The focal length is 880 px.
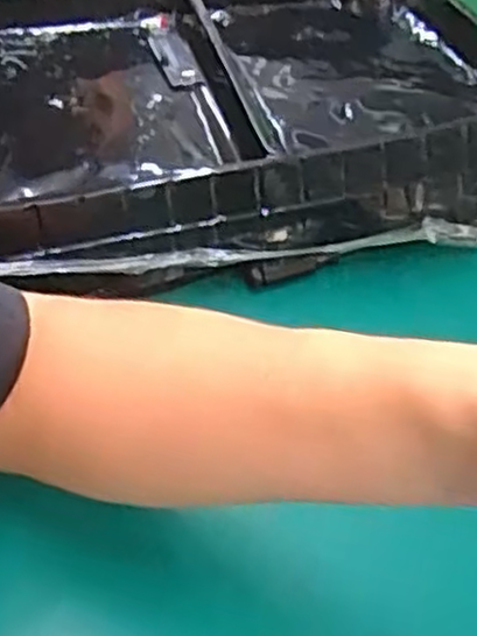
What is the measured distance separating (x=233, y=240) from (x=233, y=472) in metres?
0.215

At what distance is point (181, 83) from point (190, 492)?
0.359 m

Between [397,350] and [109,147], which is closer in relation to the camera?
[397,350]

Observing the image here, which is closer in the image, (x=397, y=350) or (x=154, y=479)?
(x=397, y=350)

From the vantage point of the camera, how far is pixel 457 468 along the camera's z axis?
0.255 metres

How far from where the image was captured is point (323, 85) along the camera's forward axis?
1.996ft

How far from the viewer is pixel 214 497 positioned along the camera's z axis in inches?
13.30

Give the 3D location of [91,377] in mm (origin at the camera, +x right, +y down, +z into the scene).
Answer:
(-58, 24, 349)

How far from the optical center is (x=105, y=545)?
40.1cm

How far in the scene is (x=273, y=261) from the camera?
0.522 metres

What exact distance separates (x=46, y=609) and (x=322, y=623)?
11.7cm

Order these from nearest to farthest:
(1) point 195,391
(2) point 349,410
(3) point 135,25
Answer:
(2) point 349,410 < (1) point 195,391 < (3) point 135,25

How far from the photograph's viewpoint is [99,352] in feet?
1.147

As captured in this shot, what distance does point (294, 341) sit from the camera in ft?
1.004

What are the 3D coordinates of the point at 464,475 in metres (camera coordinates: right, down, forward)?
(0.064, 0.045, 0.256)

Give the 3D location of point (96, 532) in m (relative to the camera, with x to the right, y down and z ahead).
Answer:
(-0.065, 0.097, 0.404)

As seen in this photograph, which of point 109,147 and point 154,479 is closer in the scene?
point 154,479

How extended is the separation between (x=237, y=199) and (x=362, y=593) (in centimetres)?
21.8

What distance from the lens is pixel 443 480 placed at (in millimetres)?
265

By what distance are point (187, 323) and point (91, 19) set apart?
40.4cm

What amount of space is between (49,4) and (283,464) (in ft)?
1.559

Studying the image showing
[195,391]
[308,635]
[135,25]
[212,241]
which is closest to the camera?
[195,391]

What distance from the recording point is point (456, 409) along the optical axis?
9.41 inches
